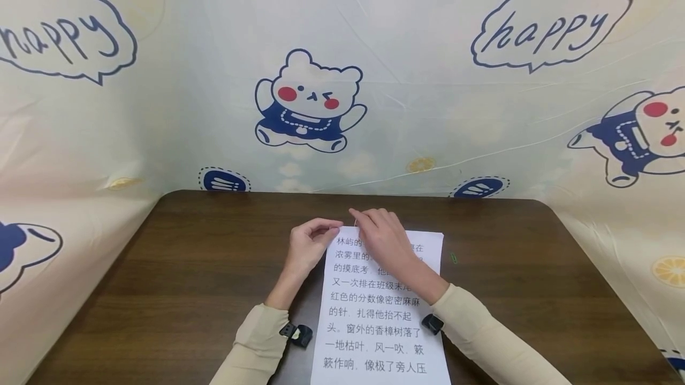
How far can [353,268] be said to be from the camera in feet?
1.52

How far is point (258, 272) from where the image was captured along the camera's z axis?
49.7cm

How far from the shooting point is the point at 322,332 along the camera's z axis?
0.42m

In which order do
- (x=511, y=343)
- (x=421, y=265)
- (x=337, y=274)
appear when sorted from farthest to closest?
1. (x=337, y=274)
2. (x=421, y=265)
3. (x=511, y=343)

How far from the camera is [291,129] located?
46.6 centimetres

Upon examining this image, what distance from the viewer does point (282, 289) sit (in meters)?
0.37

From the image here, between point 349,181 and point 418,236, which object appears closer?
point 418,236

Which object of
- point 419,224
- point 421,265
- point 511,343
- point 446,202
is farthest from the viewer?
point 446,202

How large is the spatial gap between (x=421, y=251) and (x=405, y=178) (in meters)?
0.21

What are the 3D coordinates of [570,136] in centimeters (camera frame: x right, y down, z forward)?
(45.1, -12.6, 51.9)

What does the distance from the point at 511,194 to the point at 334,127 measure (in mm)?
528

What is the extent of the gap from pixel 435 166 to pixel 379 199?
0.18 m

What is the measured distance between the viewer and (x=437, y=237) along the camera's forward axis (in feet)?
1.51

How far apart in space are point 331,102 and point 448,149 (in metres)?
0.26

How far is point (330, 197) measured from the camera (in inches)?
25.81

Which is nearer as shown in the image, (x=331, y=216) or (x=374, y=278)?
(x=374, y=278)

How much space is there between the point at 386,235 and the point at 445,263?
21.1 centimetres

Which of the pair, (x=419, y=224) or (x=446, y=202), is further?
(x=446, y=202)

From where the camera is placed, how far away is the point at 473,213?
0.66 meters

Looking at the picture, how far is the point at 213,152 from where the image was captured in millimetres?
534

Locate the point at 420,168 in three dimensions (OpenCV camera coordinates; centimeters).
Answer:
(15.4, -5.9, 56.6)

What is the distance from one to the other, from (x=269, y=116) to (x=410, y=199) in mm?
422

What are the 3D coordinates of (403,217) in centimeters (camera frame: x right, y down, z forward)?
(13.0, 7.1, 63.5)
